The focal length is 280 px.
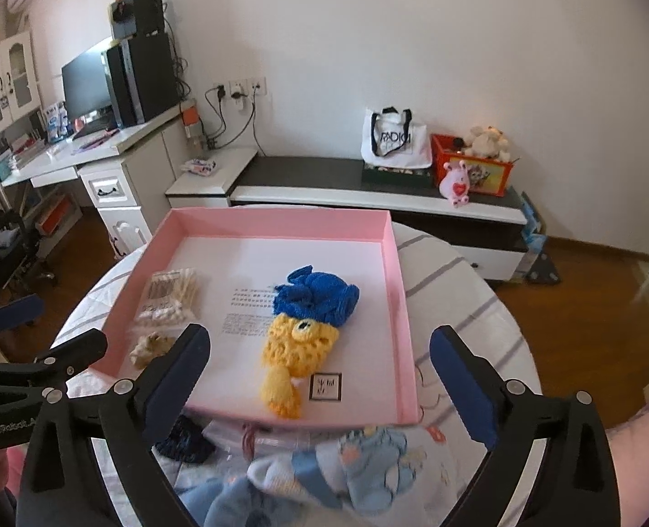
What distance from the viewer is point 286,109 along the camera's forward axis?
1.157 metres

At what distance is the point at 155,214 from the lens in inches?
41.65

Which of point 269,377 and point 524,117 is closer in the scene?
point 269,377

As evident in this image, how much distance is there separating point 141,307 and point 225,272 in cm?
11.4

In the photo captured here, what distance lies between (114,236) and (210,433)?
134.8cm

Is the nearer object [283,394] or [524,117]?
[283,394]

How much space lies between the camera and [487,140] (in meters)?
0.989

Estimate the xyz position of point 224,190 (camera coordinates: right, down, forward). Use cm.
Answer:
(-40.6, -29.5, 106.1)

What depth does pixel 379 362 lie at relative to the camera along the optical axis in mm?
256

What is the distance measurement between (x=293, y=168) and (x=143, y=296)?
1.074 meters

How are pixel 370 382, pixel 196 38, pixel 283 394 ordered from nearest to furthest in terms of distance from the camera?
1. pixel 283 394
2. pixel 370 382
3. pixel 196 38

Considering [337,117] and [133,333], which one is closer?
[133,333]

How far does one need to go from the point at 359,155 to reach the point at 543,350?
4.319ft

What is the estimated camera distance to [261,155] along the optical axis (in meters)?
1.337

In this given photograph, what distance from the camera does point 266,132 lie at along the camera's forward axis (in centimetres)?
124.8

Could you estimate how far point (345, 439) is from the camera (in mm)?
152

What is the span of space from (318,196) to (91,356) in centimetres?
101.4

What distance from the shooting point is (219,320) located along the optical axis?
28.5 cm

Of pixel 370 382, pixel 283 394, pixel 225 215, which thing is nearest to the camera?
pixel 283 394

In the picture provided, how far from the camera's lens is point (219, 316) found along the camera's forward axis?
0.288m

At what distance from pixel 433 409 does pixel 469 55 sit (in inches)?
51.50

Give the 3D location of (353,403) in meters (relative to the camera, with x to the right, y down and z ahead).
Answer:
(0.026, 0.125, 0.228)

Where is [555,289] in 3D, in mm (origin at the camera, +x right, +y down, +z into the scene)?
(1351, 169, 1227)
